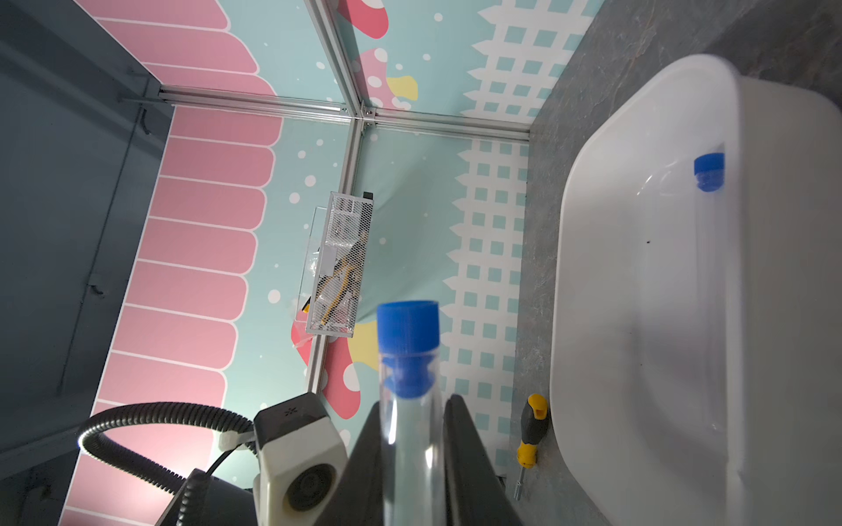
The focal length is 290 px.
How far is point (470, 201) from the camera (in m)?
0.723
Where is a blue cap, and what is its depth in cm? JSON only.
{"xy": [708, 165], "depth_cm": 19.2}
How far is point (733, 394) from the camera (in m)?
0.114
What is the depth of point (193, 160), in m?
0.760
